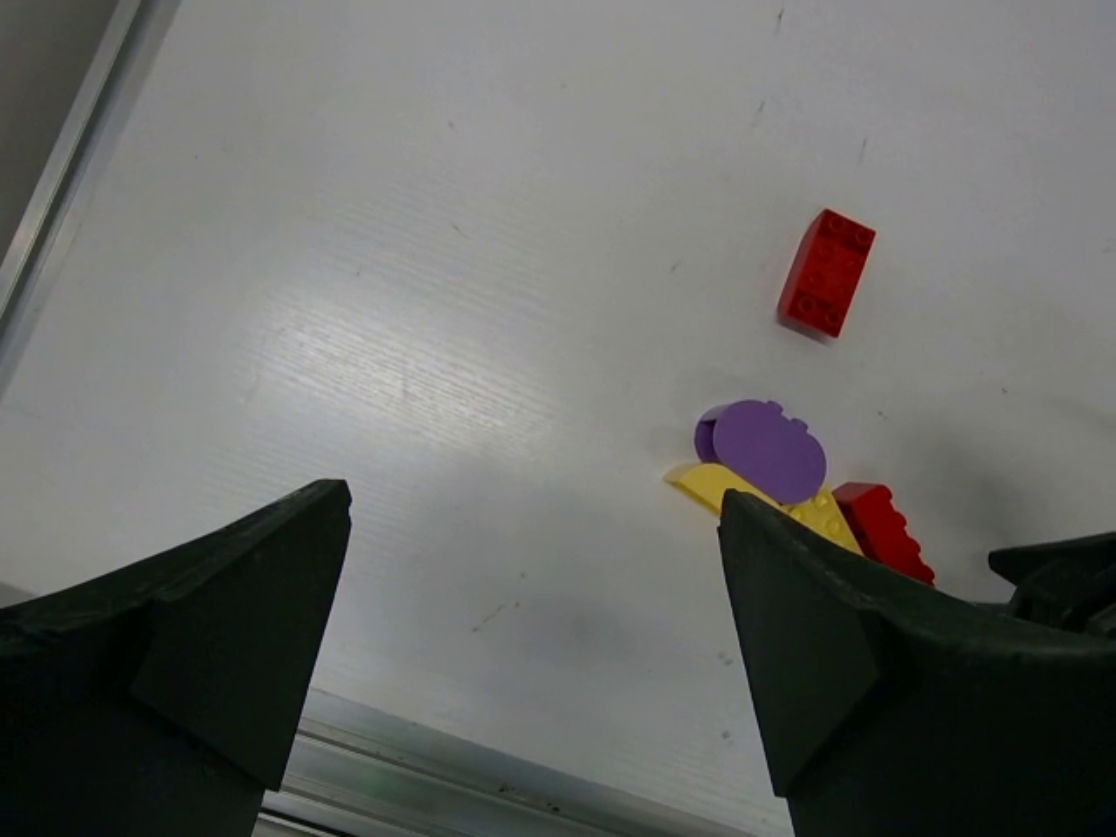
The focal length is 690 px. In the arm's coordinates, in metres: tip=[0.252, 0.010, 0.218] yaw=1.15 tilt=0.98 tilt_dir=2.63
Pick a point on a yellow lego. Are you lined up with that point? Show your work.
Yellow lego: pixel (703, 480)
Where the gripper would land if it went straight down: (492, 492)
Offset right in the image ≈ 0.102 m
Offset up in the image ≈ 0.007 m
Image right, in the arm's axes = (cos(yaw), sin(yaw)) = (cos(1.15), sin(1.15)) = (0.408, 0.913)
Image up, in the arm's axes = (-sin(yaw), cos(yaw)) = (-0.913, 0.408)
Move = offset right × image right + offset up × image up = 0.102 × (0.408, 0.913) + 0.007 × (-0.913, 0.408) = (0.035, 0.096) m
Target = tip + move = (0.252, 0.010) + (0.035, 0.096) = (0.287, 0.106) m
Distance to move = √(0.035² + 0.096²) = 0.102 m
Lined up (within 0.02 m)? 0.102 ≥ 0.02, so no
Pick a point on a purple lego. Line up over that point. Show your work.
Purple lego: pixel (750, 436)
Where the gripper would land if it went straight down: (492, 492)
Offset right in the image ≈ 0.126 m
Offset up in the image ≈ 0.029 m
Image right, in the arm's axes = (cos(yaw), sin(yaw)) = (cos(1.15), sin(1.15)) = (0.408, 0.913)
Image up, in the arm's axes = (-sin(yaw), cos(yaw)) = (-0.913, 0.408)
Move = offset right × image right + offset up × image up = 0.126 × (0.408, 0.913) + 0.029 × (-0.913, 0.408) = (0.025, 0.127) m
Target = tip + move = (0.252, 0.010) + (0.025, 0.127) = (0.277, 0.137) m
Distance to move = √(0.025² + 0.127²) = 0.129 m
Lined up to begin with (within 0.02 m)? 0.129 ≥ 0.02, so no
